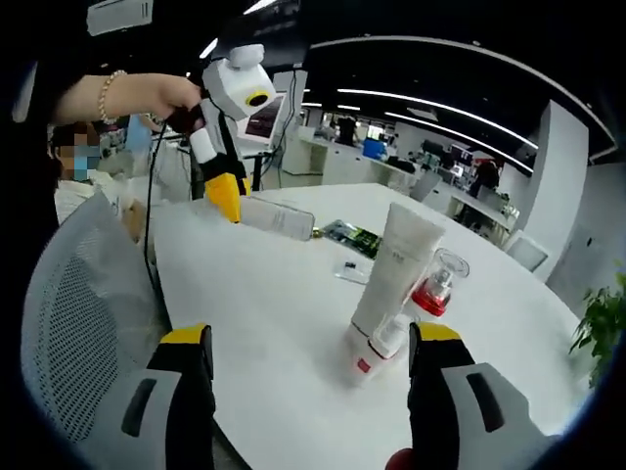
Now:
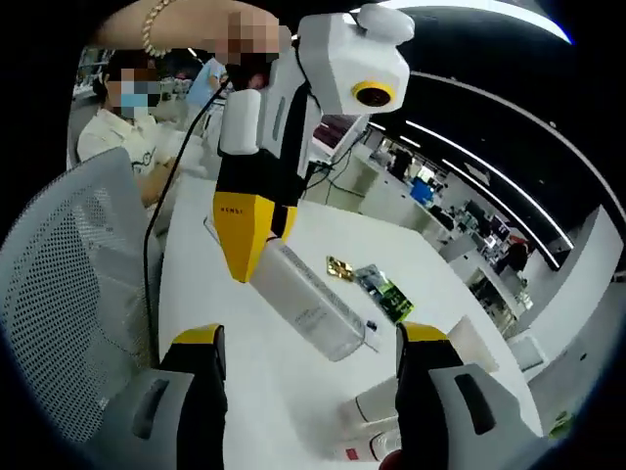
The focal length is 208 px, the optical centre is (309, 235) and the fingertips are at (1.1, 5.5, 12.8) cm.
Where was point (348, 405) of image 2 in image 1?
[348, 330]
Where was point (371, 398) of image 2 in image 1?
[360, 311]
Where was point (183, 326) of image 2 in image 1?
[184, 320]
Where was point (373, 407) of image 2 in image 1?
[365, 319]
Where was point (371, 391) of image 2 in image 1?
[359, 306]
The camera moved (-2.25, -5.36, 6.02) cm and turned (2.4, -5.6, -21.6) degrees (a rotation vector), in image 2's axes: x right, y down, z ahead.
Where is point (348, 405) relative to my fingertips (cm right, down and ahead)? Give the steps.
Match in image 1: (348, 330)
Lens distortion: too large to triangulate
Depth by eye ≈ 18.6 cm
Right of the camera ≈ 4.8 cm
Down from the camera ≈ 20.7 cm
Offset = (right, down, depth) - fingertips = (4.8, 20.7, 18.6) - (1.1, 5.5, 12.8) = (3.7, 15.2, 5.8) cm
Between the fingers? no
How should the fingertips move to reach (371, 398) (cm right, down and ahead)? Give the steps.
Match in image 1: (360, 311)
Lens distortion: too large to triangulate
Depth by eye ≈ 16.7 cm
Right of the camera ≈ 6.7 cm
Down from the camera ≈ 17.7 cm
Offset = (right, down, depth) - fingertips = (6.7, 17.7, 16.7) - (1.1, 5.5, 12.8) = (5.6, 12.2, 3.9) cm
Between the fingers? no
